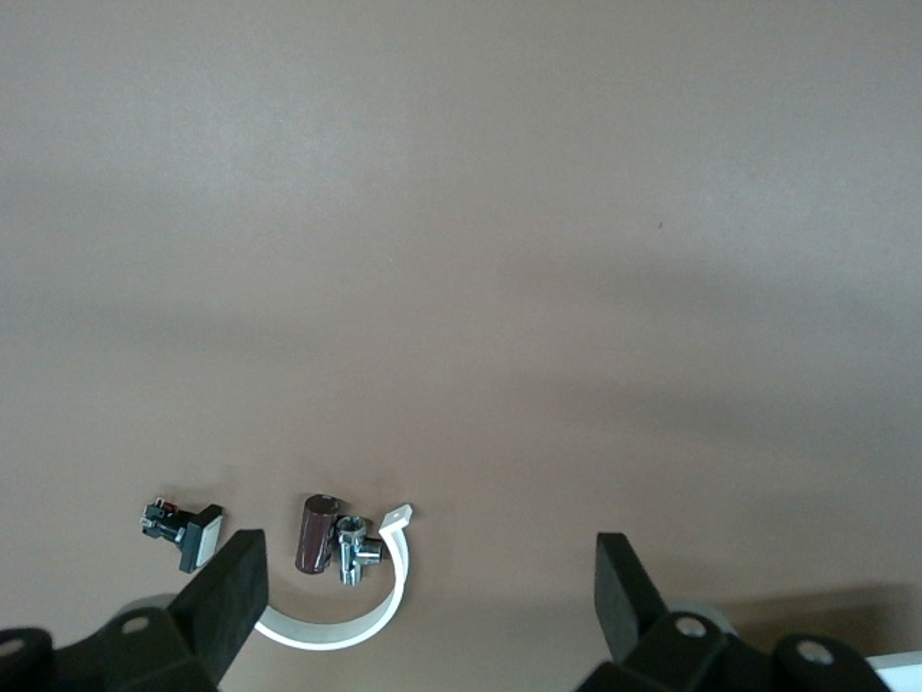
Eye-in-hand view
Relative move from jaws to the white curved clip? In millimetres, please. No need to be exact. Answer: left by 147 millimetres, down by 223 millimetres, forward by 322 millimetres
